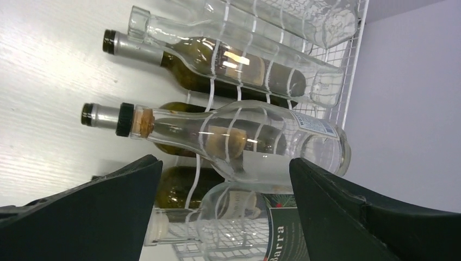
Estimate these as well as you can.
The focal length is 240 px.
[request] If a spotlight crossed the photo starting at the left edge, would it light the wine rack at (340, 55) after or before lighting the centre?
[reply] After
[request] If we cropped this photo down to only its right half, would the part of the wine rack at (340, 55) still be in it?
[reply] Yes
